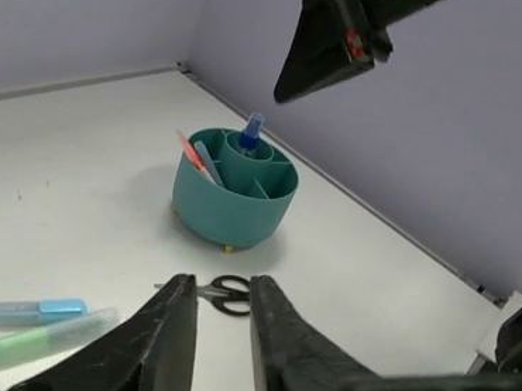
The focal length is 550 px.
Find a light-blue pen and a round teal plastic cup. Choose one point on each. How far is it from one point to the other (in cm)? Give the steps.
Light-blue pen: pixel (10, 314), depth ≈ 50.6 cm
Round teal plastic cup: pixel (236, 215), depth ≈ 64.3 cm
Gap in the image plane ≈ 22.7 cm
Depth gap = 64.3 - 50.6 = 13.7 cm
Straight-line distance = √(gap in the image plane² + depth gap²) = √(22.7² + 13.7²) = 26.5 cm
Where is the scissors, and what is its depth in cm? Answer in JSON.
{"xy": [227, 292], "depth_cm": 63.5}
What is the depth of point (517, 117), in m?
0.764
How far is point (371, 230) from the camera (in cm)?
84.6
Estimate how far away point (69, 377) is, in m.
0.079
